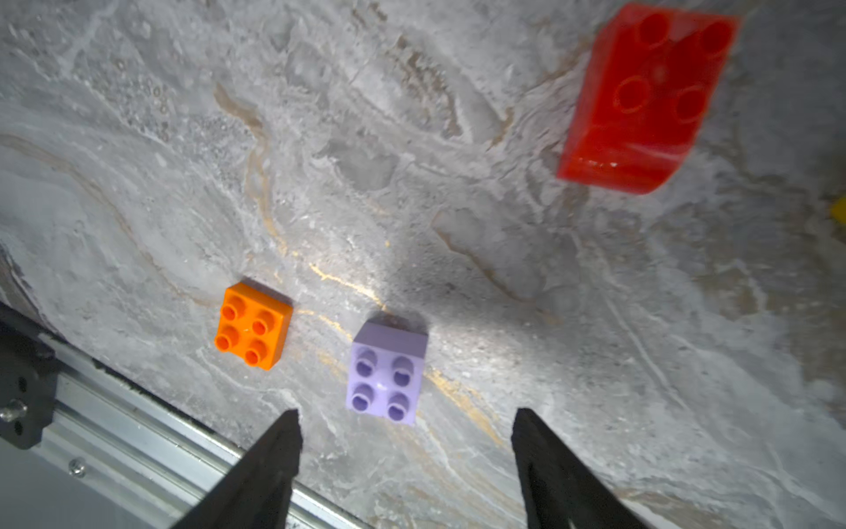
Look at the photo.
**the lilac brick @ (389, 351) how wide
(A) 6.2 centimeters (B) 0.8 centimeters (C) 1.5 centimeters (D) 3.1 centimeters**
(D) 3.1 centimeters

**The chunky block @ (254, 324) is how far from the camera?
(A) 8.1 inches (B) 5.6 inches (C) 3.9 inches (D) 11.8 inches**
(B) 5.6 inches

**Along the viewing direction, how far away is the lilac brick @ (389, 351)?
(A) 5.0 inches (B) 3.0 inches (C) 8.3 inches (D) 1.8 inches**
(A) 5.0 inches

